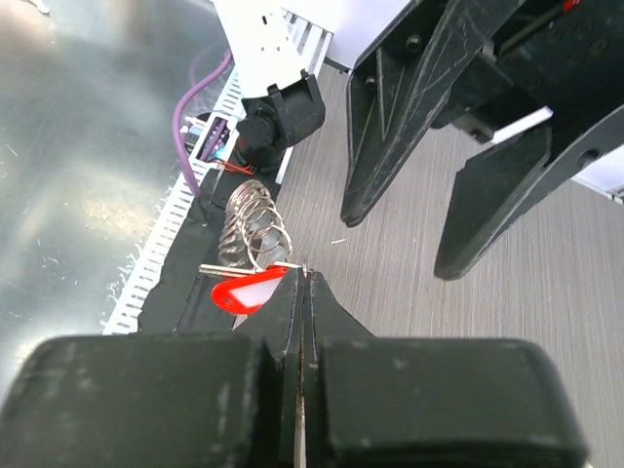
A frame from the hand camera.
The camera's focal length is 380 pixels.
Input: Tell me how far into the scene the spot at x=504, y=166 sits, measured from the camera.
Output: About 17.8 centimeters.
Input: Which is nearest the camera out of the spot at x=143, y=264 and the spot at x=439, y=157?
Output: The spot at x=143, y=264.
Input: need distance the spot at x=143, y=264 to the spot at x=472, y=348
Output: About 45.2 centimeters.
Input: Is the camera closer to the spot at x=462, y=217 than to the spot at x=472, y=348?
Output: No.
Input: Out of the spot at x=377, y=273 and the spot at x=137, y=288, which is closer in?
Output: The spot at x=137, y=288.
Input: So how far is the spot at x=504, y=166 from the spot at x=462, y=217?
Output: About 3.0 centimeters.
